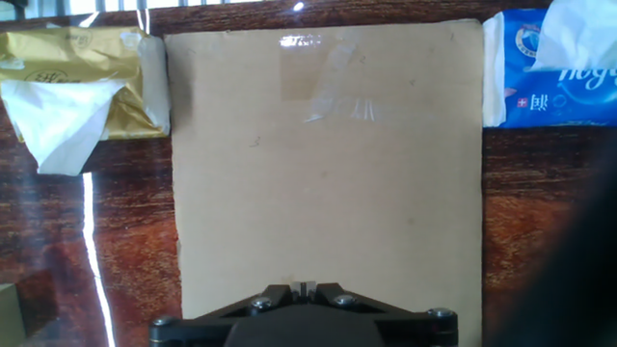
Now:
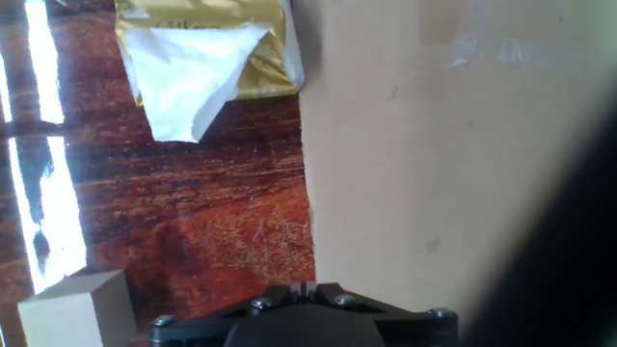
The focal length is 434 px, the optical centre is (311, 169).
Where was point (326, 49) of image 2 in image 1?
[197, 98]
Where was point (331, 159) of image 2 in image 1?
[198, 197]
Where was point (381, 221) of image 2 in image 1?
[241, 256]
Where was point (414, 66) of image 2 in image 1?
[275, 118]
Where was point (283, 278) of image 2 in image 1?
[154, 302]
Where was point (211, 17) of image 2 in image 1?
[79, 70]
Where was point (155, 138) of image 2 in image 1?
[39, 170]
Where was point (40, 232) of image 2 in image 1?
out of view
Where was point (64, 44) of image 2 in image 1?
out of view
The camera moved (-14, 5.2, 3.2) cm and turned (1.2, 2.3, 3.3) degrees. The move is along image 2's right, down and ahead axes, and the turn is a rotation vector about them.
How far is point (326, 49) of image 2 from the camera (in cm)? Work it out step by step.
Same point in image 1: (197, 98)
Lens distortion: small
Corrected for the turn = (197, 98) rotated by (-1.2, -2.3, -3.3) degrees = (175, 114)
Shift in x = 175 − 326 = -151 px
Pixels from centre = 175 − 311 = -136 px
Depth = (focal length × move right − pixels from centre × move ahead) / shift = (434 × (-14) − (-136) × 3.2) / (-151) = (-6076 − (-435.2)) / (-151) = -5640.8 / (-151) = 37.4 cm
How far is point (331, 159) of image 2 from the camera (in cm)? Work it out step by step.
Same point in image 1: (198, 197)
Lens distortion: small
Corrected for the turn = (198, 197) rotated by (-1.2, -2.3, -3.3) degrees = (181, 214)
Shift in x = 181 − 331 = -150 px
Pixels from centre = 181 − 311 = -130 px
Depth = (focal length × move right − pixels from centre × move ahead) / shift = (434 × (-14) − (-130) × 3.2) / (-150) = (-6076 − (-416)) / (-150) = -5660 / (-150) = 37.7 cm
